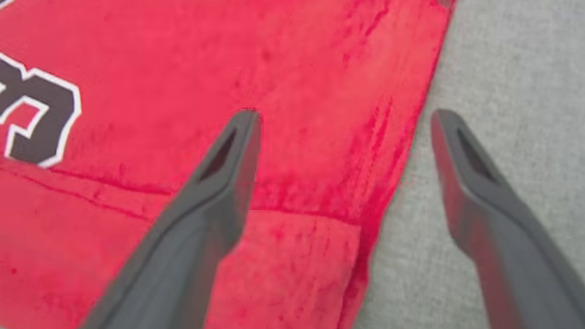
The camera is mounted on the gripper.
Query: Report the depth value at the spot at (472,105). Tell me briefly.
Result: 18.0 cm or so.
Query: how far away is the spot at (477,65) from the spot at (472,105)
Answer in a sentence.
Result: I'd say 2.0 cm.
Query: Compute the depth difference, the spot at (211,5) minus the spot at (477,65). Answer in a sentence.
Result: Depth difference is 3.0 cm.
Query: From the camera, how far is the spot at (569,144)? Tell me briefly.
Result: Depth: 17.0 cm.
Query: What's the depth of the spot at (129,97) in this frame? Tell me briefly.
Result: Depth: 20.8 cm.
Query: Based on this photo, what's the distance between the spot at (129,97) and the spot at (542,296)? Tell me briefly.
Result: About 19.0 cm apart.
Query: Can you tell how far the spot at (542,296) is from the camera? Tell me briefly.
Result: About 6.4 cm.
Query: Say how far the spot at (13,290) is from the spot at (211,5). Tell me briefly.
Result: About 15.2 cm.
